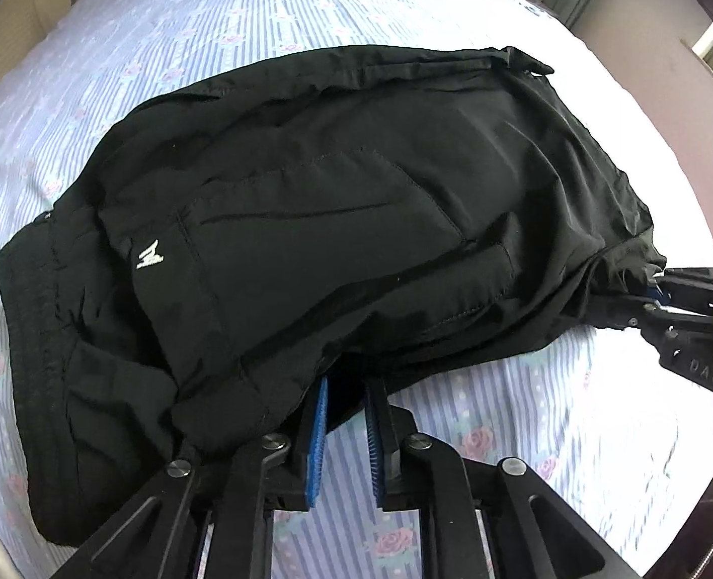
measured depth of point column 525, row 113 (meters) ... 0.212
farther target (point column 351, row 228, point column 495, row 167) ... point column 495, row 167
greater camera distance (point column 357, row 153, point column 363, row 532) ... point column 357, row 153
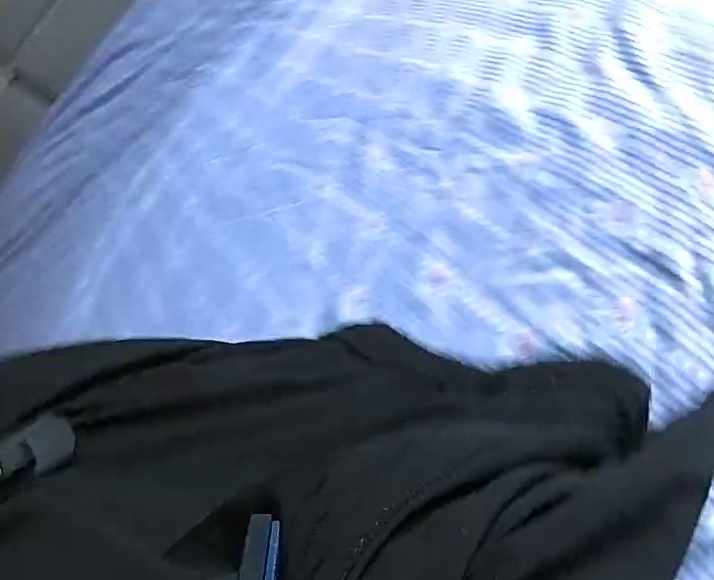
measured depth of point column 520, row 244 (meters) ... 0.365
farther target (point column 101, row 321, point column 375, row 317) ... point column 101, row 321
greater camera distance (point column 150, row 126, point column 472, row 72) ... point column 150, row 126
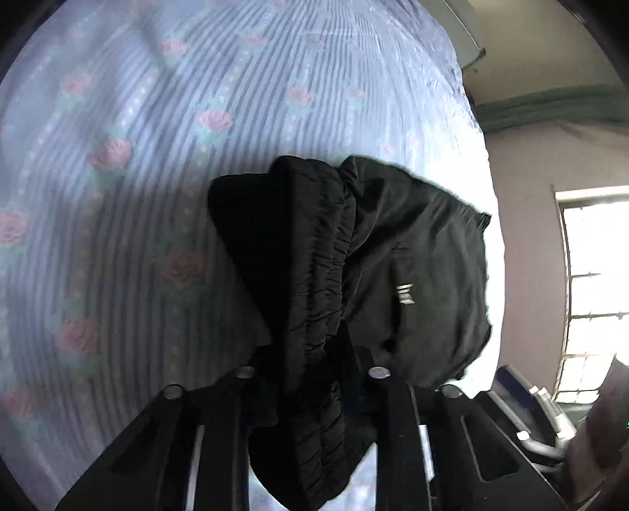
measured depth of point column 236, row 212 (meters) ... 0.108
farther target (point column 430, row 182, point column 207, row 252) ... point column 430, row 182
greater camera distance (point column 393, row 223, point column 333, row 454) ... point column 393, row 223
